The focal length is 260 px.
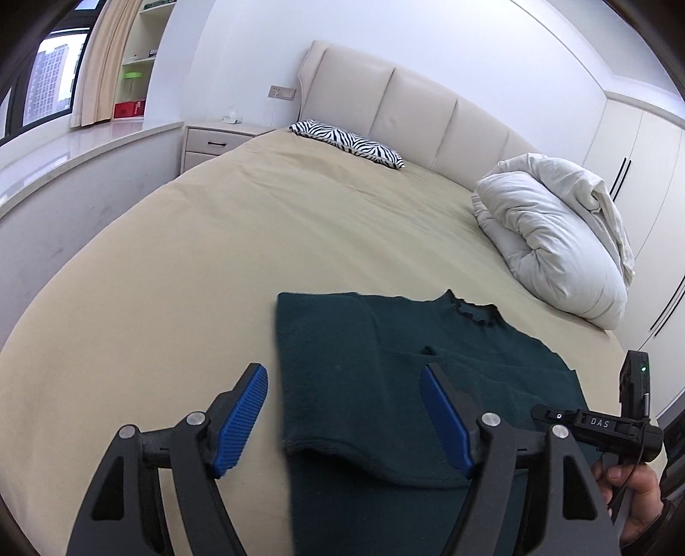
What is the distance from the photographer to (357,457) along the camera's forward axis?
0.453ft

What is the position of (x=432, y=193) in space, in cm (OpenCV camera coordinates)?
(38.4, -44.4, 102.0)

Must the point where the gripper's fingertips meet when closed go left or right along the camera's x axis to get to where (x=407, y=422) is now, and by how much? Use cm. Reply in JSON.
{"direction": "right", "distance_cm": 4.7}

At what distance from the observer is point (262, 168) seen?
535mm

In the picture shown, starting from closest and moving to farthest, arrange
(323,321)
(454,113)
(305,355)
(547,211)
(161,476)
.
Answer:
(161,476) < (305,355) < (323,321) < (547,211) < (454,113)

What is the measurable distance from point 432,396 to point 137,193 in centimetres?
157.0

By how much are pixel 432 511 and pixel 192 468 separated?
16.7 centimetres

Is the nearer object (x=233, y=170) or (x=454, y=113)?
(x=233, y=170)

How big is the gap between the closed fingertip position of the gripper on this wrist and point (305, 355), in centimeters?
7.1

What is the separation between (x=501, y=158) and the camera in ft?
4.539

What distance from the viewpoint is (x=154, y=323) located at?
17.5cm

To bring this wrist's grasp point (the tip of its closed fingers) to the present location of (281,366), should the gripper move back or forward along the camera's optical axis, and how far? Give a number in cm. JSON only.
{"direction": "forward", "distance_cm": 5.8}

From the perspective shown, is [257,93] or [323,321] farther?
[257,93]

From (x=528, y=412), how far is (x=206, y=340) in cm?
32.7

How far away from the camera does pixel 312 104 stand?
126.6 cm

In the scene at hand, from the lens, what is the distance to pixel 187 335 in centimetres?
18.1

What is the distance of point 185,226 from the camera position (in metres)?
0.283

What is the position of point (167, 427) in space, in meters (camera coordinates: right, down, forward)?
(-0.112, 0.083, 0.125)

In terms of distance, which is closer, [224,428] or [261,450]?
[224,428]

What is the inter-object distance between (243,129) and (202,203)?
4.297 ft

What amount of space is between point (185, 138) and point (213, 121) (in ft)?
0.924

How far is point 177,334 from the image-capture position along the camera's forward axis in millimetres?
178

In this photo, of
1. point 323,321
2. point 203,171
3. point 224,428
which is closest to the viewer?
point 224,428

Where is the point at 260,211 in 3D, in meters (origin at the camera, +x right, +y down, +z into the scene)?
(-0.125, -0.131, 0.371)

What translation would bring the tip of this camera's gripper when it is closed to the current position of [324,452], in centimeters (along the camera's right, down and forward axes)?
(-1.1, 6.4, 1.5)

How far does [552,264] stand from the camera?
0.484 meters

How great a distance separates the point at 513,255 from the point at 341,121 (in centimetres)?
125.5
